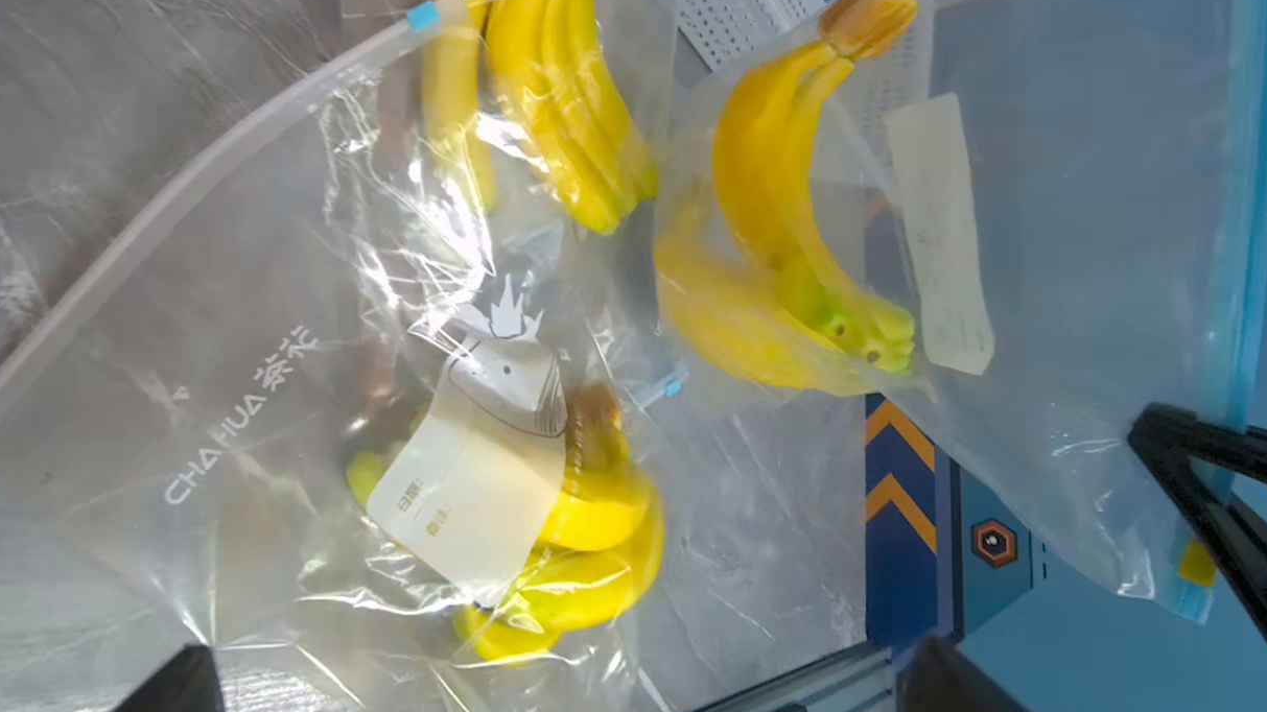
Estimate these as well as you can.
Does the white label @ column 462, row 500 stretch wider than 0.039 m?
yes

